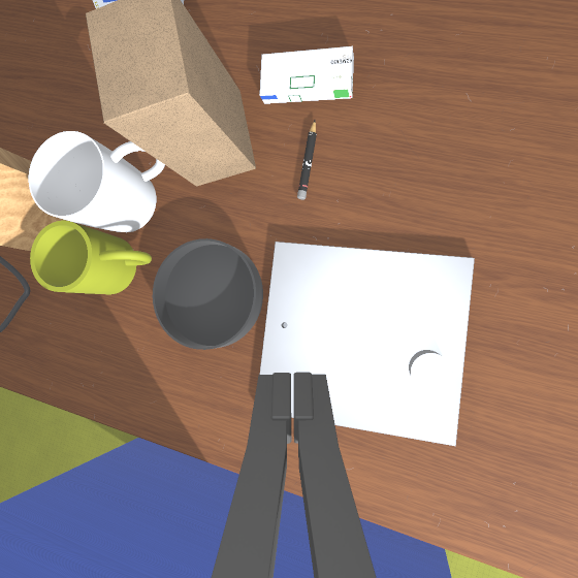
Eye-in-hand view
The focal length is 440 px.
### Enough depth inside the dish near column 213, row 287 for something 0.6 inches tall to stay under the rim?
yes

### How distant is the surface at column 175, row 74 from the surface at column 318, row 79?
~7.2 inches

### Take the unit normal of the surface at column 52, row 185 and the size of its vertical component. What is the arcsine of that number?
~1 degree

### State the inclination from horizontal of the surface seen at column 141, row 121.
~90 degrees

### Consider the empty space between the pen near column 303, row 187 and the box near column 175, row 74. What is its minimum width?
~2.1 inches

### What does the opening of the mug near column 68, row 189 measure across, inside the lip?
~3.2 inches

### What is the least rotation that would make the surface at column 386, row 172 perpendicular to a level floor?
~90 degrees

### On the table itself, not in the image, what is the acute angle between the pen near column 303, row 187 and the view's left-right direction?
~80 degrees

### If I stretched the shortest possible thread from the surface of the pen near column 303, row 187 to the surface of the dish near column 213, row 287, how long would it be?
~3.3 inches

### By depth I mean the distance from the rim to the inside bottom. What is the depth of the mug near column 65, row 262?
~3.1 inches

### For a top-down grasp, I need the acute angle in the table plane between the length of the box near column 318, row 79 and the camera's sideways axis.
~3 degrees

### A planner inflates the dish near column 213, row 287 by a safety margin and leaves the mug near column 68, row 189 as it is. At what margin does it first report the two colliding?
~2.3 inches

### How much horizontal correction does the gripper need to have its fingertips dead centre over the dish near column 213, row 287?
~6.6 inches

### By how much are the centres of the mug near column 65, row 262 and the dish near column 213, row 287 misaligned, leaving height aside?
~5.3 inches

